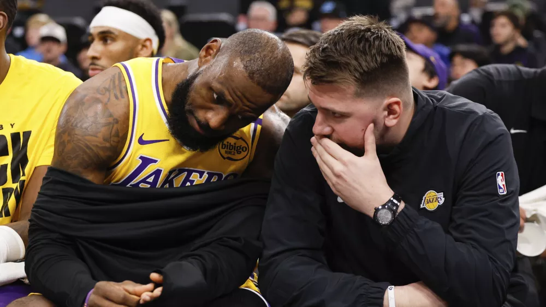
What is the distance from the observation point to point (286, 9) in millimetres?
10031

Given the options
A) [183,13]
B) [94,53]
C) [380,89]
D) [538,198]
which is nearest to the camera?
[380,89]

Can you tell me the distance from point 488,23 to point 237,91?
7368mm

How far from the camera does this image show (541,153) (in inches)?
135

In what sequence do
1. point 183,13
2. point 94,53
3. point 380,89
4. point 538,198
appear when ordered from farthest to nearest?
point 183,13 → point 94,53 → point 538,198 → point 380,89

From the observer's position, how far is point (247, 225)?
2496 millimetres

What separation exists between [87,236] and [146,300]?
0.44m

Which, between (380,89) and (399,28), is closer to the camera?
(380,89)

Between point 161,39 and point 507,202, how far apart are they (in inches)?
115

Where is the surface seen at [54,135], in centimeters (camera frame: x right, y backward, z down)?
(-95, -268, -8)

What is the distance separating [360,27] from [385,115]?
1.09 feet

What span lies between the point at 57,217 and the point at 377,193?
1.21 m

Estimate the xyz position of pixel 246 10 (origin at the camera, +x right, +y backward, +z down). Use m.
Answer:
(-0.45, -10.58, -2.45)

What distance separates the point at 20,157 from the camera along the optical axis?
9.32ft

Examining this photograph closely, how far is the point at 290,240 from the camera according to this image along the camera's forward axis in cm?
234

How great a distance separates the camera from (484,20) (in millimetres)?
8820

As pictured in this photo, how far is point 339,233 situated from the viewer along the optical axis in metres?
2.43

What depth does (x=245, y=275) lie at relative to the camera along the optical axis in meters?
2.42

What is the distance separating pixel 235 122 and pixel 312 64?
1.37 feet

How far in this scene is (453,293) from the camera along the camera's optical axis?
2.10 m

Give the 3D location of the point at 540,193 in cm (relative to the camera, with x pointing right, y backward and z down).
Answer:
(133, -308, 20)

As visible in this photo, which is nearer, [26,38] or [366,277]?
[366,277]

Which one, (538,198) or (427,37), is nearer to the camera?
(538,198)
